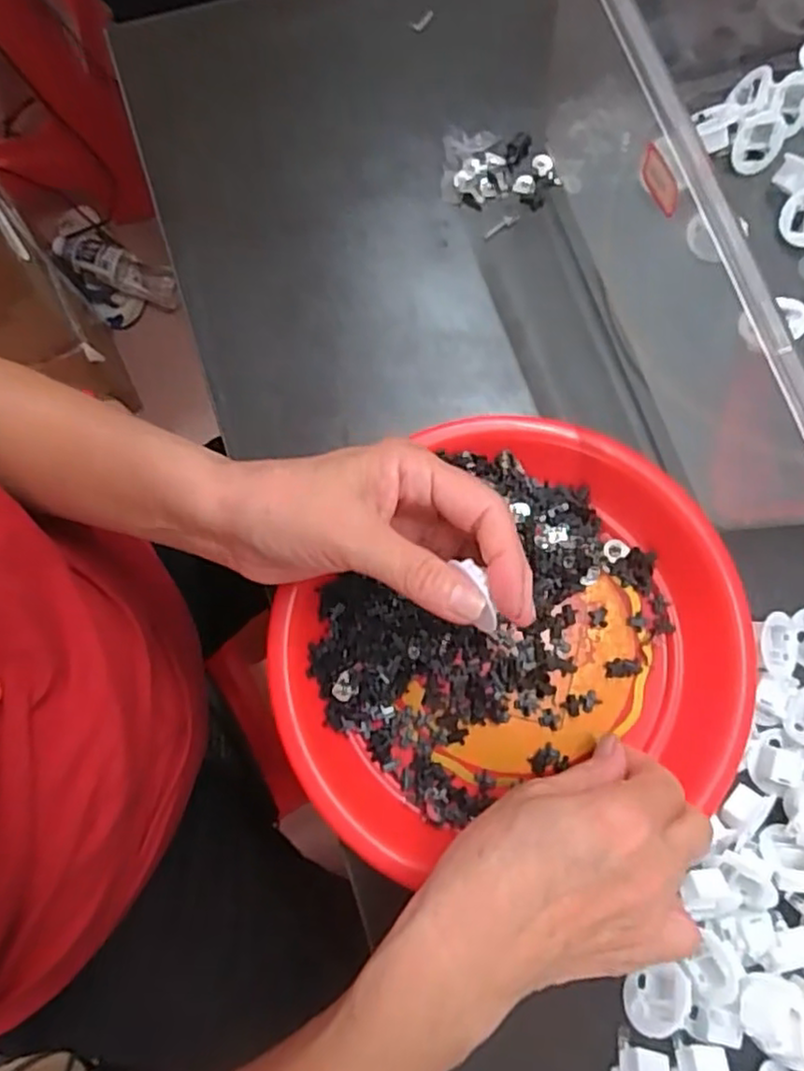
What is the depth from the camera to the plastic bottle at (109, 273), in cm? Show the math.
Edges: (53, 240), (178, 297)
Physical size across the view ≈ 22.2 cm
Apparent size = √((178 - 53)² + (297 - 240)²) = 137 px
Focal length ≈ 690 px
Distance = focal length × physical size / apparent size = 690 × 22.2 / 137 = 111.8 cm
